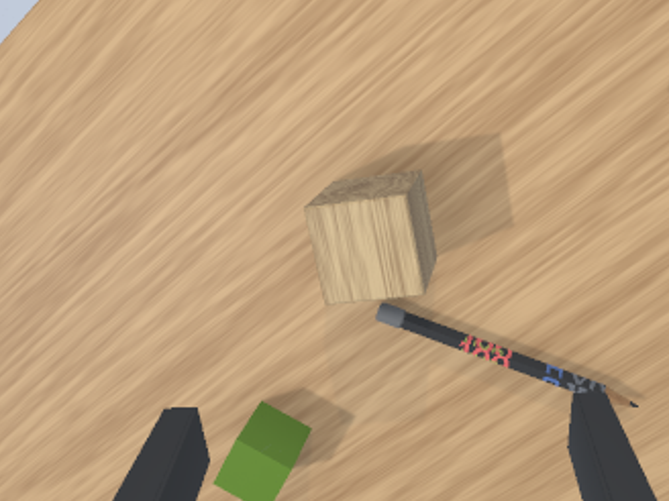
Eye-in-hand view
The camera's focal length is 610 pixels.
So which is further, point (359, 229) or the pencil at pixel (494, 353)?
the pencil at pixel (494, 353)

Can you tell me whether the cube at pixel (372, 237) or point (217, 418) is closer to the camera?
the cube at pixel (372, 237)

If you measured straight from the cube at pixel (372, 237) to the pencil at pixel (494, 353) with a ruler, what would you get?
about 9.4 cm

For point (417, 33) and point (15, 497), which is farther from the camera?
point (15, 497)

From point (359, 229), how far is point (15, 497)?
about 31.2 cm

